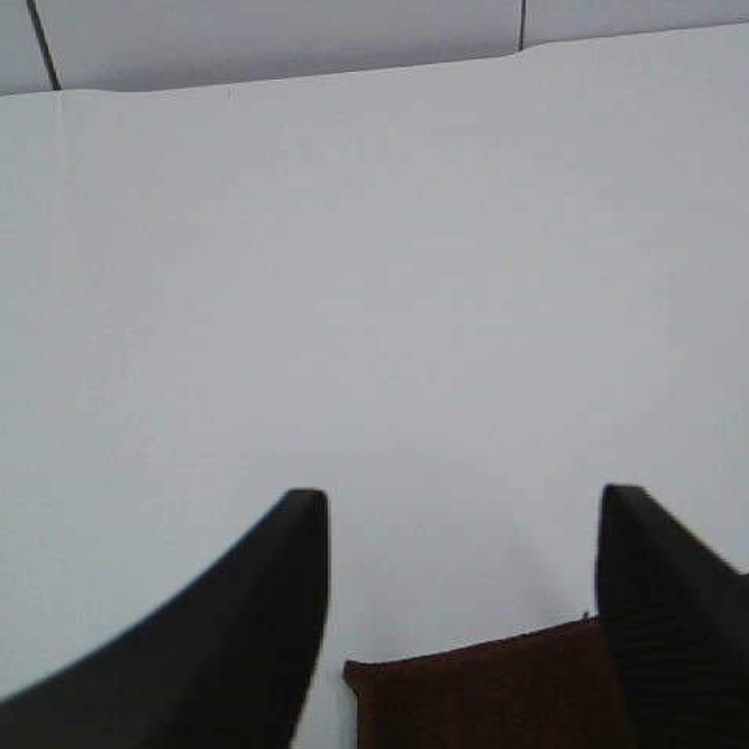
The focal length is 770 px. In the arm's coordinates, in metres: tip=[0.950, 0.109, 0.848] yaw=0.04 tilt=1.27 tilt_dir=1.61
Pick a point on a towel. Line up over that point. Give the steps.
Towel: pixel (495, 693)
Going straight down, the gripper lands: below the picture
Offset right in the picture ~ 0.015 m
Offset up in the picture ~ 0.041 m
Picture right, in the arm's axes = (cos(yaw), sin(yaw)) = (cos(0.04), sin(0.04)) = (0.999, 0.040)
Picture up, in the arm's axes = (-sin(yaw), cos(yaw)) = (-0.040, 0.999)
Move = offset right * picture right + offset up * picture up = 0.015 * (0.999, 0.040) + 0.041 * (-0.040, 0.999) = (0.013, 0.042) m
Goal = tip + move = (0.950, 0.109) + (0.013, 0.042) = (0.963, 0.151) m
Distance to move = sqrt(0.013**2 + 0.042**2) = 0.044 m
Lined up before the move (within 0.02 m)? 0.044 >= 0.02, so no
